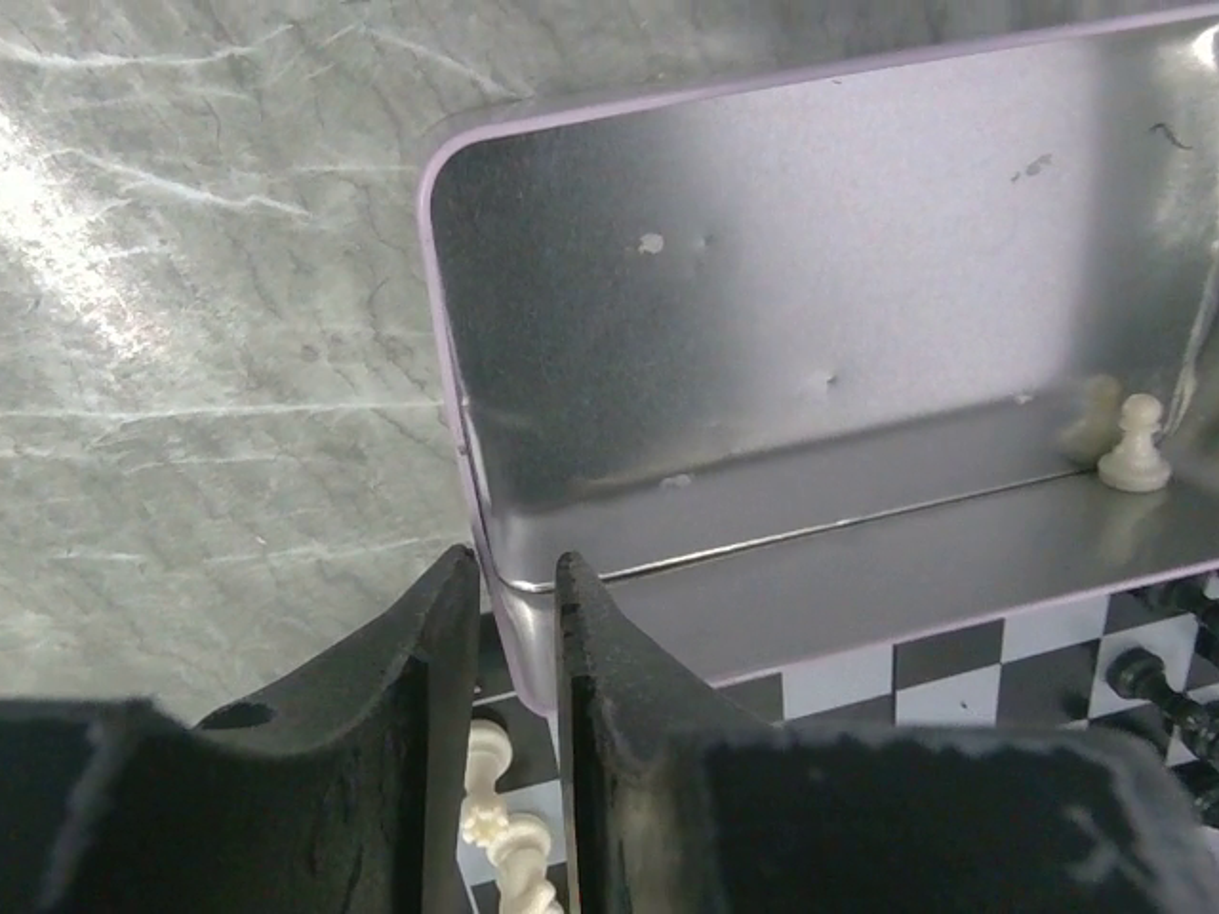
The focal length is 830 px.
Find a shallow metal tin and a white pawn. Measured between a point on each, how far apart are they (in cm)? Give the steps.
Shallow metal tin: at (806, 286), depth ≈ 18.8 cm
White pawn: at (1132, 467), depth ≈ 21.2 cm
Offset in the image plane ≈ 10.1 cm
Depth offset = 21.2 − 18.8 = 2.4 cm
Straight-line distance = √(offset in the image plane² + depth offset²) = √(10.1² + 2.4²) = 10.4 cm
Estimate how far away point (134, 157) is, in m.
0.157
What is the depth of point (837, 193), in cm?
18.1
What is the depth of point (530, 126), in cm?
14.9
